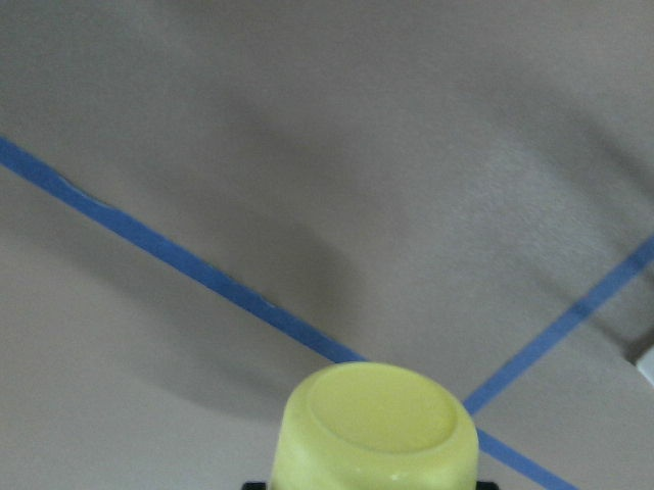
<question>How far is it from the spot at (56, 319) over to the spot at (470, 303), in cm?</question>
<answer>17.5</answer>
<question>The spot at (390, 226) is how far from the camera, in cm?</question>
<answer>18.3</answer>
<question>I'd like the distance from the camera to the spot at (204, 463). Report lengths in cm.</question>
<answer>23.7</answer>
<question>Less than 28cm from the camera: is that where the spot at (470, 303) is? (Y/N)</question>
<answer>Y.</answer>
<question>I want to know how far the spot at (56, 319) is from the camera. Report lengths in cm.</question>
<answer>19.9</answer>
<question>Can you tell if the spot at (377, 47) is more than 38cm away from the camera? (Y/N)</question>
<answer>N.</answer>
